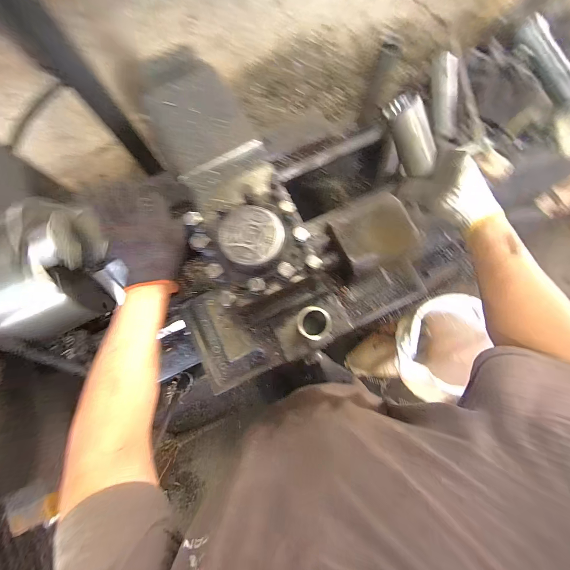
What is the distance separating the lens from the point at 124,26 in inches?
69.94

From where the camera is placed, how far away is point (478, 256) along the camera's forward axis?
357 mm

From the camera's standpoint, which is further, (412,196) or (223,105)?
(223,105)

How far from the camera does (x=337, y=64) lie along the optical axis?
148.6 cm

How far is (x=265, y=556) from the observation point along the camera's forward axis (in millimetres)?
203

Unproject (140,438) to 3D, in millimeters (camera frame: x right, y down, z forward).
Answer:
(-171, 181, 318)

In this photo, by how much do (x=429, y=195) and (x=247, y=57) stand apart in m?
1.859

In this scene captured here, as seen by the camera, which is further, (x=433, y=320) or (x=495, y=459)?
(x=433, y=320)

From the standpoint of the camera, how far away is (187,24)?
5.818ft

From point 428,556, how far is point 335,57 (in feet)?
6.482

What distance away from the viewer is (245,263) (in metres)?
0.358

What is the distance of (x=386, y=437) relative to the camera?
0.840 feet

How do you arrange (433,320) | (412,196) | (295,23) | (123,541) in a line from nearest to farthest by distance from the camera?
(123,541) → (412,196) → (433,320) → (295,23)

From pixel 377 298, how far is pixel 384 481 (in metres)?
0.390

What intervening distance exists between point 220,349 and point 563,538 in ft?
1.608

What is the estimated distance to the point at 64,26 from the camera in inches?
69.22

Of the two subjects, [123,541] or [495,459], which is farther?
[123,541]

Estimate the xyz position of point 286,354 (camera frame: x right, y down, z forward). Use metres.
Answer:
(0.002, 0.138, 0.535)

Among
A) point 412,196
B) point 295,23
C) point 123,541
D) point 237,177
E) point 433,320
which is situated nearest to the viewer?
point 123,541

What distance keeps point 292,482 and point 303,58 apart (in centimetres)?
186.2

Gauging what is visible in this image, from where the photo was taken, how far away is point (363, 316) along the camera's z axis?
55.1 cm

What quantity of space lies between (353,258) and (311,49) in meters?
1.601

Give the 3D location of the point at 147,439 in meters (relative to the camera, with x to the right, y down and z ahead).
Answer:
(-0.169, 0.190, 0.331)
